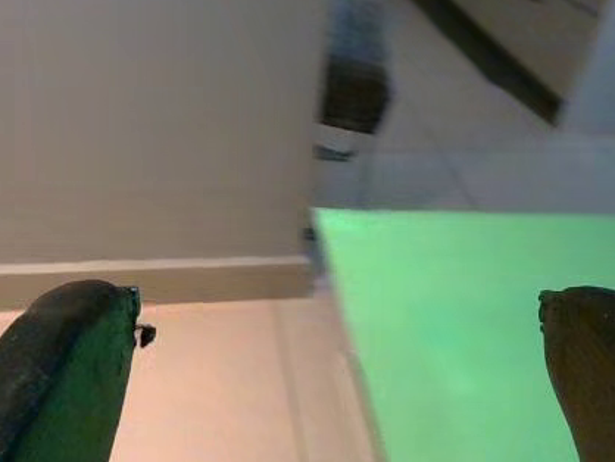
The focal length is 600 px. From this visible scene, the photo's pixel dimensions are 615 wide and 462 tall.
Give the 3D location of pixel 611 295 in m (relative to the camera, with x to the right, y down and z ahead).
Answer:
(0.045, 0.010, 0.090)

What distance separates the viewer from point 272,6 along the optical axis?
0.869 m

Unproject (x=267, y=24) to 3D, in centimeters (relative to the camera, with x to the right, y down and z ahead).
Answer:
(-6.0, -30.1, 87.8)

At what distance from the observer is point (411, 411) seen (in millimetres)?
308

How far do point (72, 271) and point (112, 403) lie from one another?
1.023 metres

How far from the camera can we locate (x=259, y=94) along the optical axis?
3.046ft

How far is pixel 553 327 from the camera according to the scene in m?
0.098

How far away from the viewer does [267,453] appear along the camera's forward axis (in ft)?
2.927

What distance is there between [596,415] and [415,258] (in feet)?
1.085

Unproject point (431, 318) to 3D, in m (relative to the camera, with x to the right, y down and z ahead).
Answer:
(0.076, 0.054, 0.366)

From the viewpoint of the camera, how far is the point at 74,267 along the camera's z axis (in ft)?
3.401

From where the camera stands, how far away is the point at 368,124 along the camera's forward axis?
1.126 metres

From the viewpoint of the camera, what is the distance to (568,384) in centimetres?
9.3

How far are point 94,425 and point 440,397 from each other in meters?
0.264

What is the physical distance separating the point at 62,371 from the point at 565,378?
2.92 inches

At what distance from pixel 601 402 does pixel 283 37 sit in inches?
34.21

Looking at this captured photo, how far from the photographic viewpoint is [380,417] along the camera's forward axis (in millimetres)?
303

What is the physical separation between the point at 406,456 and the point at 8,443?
0.839 feet
